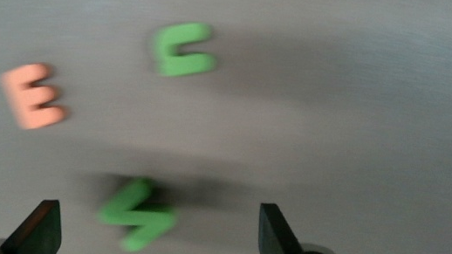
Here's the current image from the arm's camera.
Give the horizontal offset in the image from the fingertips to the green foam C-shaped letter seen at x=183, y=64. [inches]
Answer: right 0.4
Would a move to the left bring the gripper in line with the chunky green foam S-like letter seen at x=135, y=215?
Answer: Yes
